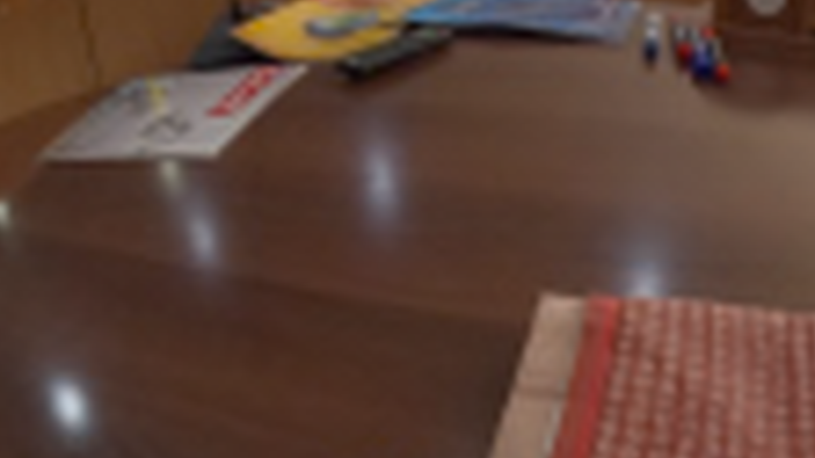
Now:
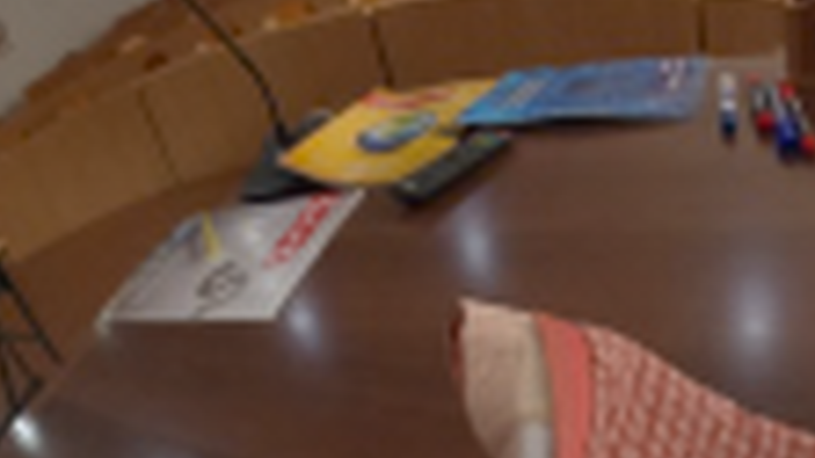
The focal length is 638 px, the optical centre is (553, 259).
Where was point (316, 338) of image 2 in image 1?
[252, 173]
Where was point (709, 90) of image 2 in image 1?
[637, 22]
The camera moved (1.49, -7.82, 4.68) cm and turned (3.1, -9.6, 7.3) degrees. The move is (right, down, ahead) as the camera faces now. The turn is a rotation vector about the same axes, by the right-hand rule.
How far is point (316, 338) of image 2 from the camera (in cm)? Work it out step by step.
In image 1: (252, 173)
Lens distortion: too large to triangulate
Depth ≈ 46.9 cm
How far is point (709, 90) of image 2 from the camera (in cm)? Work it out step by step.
In image 1: (637, 22)
Lens distortion: too large to triangulate
Depth ≈ 71.1 cm
